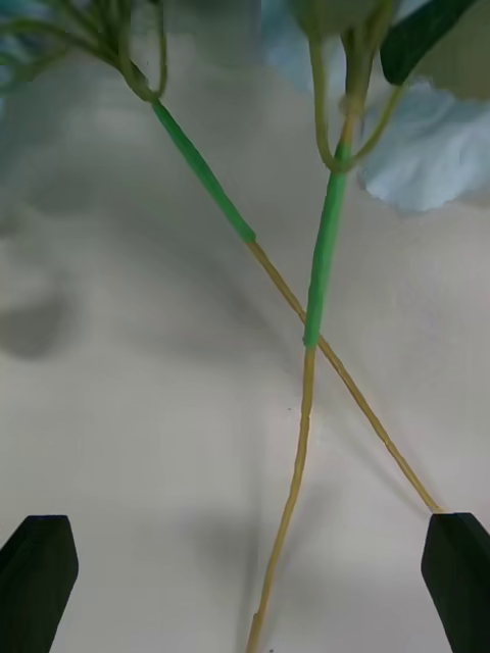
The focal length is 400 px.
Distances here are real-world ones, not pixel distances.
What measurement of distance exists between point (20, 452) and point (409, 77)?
0.199m

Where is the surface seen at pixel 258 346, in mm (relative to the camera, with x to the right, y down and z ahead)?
(7, 7, 143)

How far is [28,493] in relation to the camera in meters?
0.174

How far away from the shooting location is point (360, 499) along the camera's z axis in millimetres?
144

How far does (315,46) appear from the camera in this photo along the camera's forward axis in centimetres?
11.9

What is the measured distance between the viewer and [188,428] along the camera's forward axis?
15.3 centimetres

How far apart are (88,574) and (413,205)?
197mm

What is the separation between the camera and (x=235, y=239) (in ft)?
0.454

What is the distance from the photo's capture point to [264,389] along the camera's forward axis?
0.474ft

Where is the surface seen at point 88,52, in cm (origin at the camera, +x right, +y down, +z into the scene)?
(-5.2, -9.5, 13.6)

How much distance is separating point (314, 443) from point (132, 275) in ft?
0.296

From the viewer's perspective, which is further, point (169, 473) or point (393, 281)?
point (169, 473)

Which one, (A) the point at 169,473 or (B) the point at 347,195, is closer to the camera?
(B) the point at 347,195

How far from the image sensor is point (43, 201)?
150mm

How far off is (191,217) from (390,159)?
67 millimetres

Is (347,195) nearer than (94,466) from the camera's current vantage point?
Yes

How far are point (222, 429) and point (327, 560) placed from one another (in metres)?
0.064

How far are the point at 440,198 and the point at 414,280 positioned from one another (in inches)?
1.02

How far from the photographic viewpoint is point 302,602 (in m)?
0.155

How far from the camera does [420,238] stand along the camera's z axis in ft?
0.415

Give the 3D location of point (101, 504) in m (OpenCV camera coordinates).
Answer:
(-0.058, 0.074, 0.167)
